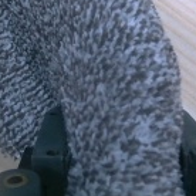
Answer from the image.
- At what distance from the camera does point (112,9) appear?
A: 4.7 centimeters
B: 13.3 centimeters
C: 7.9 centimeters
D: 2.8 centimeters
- C: 7.9 centimeters
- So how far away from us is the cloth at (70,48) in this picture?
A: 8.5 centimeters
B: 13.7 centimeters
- A: 8.5 centimeters
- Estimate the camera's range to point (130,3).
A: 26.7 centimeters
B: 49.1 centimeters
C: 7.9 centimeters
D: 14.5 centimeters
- C: 7.9 centimeters
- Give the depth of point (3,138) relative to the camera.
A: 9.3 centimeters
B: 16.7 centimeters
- A: 9.3 centimeters
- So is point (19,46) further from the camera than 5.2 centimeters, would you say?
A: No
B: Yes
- B: Yes
